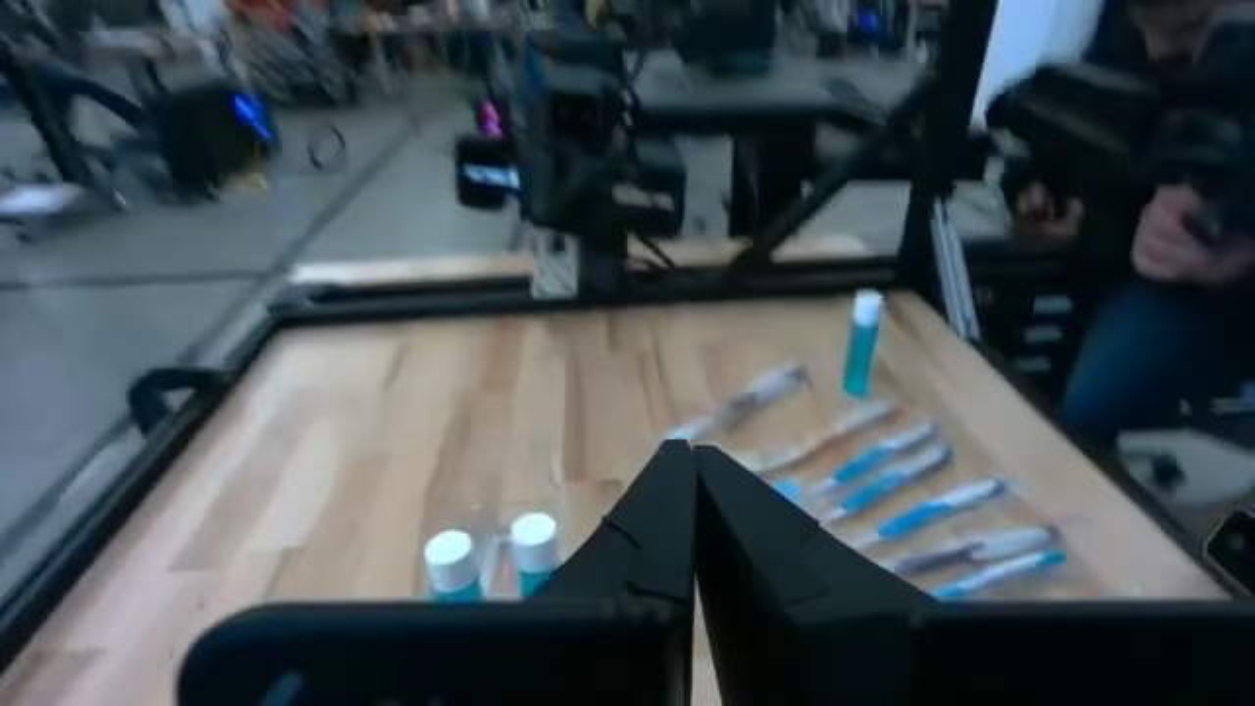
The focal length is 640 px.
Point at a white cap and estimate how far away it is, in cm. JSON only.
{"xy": [534, 530], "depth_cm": 31.6}
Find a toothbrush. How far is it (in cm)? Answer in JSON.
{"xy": [1040, 561], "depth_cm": 39.9}
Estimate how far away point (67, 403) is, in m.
2.229
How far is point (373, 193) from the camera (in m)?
3.823
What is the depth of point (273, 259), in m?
3.097
